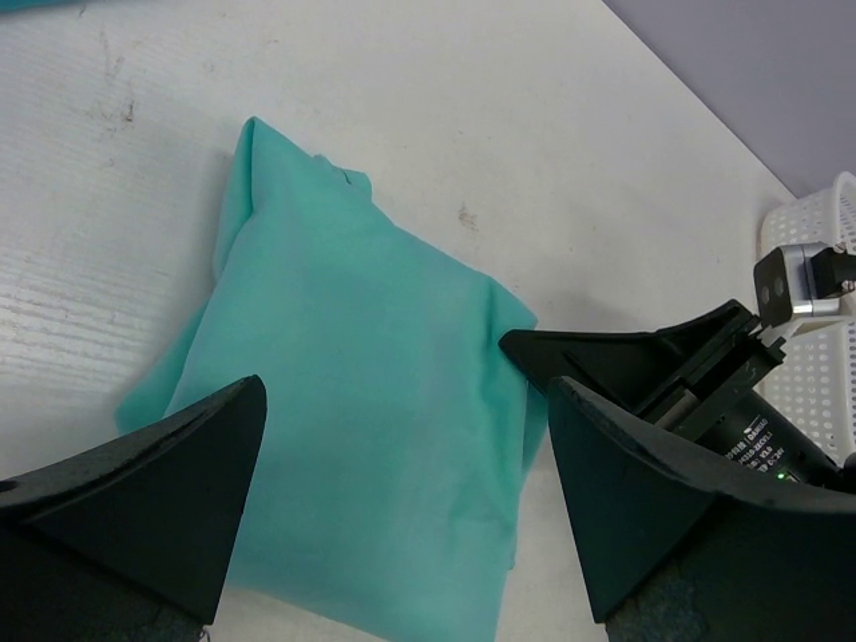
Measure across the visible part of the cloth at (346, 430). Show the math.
Real size ≈ 18.0 cm
Edges: (274, 594), (429, 246)
Size in the image = √((429 − 274)² + (594 − 246)²) = 381 px
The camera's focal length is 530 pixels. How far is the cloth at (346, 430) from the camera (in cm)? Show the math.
Depth = focal length × real size / size in the image = 530 × 18.0 / 381 = 25.0 cm
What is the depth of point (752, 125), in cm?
61.0
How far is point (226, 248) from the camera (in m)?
0.216
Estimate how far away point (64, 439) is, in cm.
19.8
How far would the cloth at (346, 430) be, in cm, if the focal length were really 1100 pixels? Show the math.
Depth = focal length × real size / size in the image = 1100 × 18.0 / 381 = 52.0 cm
